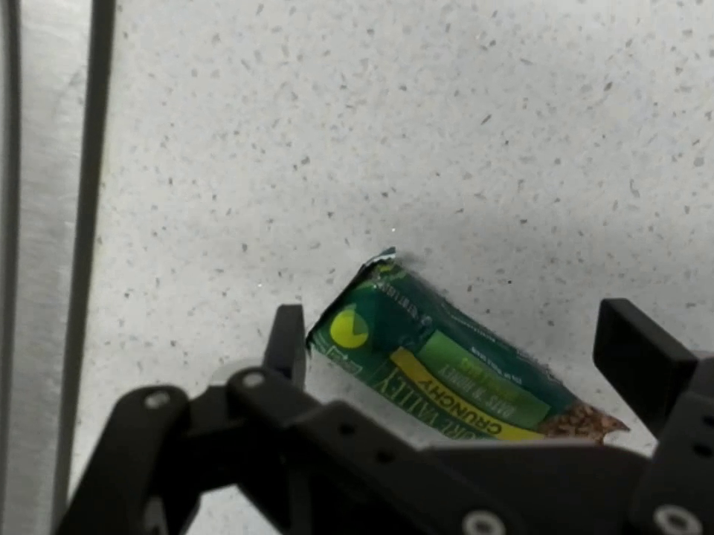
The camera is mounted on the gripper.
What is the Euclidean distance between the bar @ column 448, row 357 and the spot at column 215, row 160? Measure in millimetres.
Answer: 109
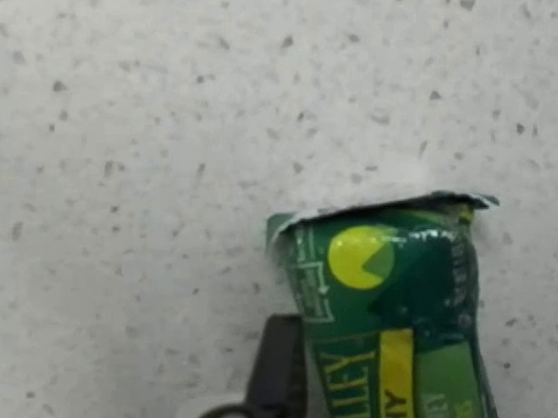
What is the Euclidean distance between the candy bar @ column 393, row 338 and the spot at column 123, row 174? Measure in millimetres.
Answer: 76
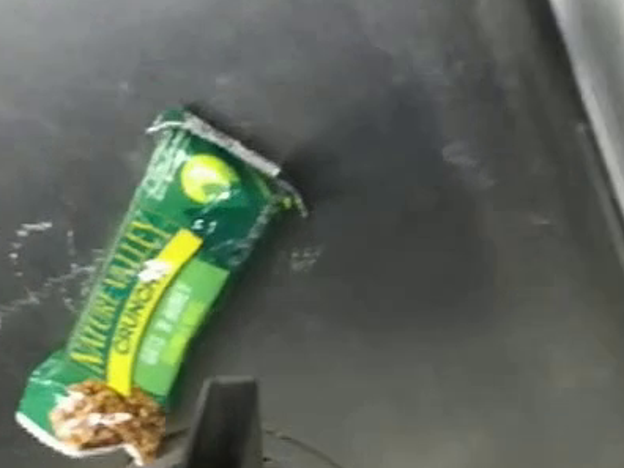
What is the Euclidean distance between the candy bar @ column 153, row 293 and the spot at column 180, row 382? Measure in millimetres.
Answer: 40
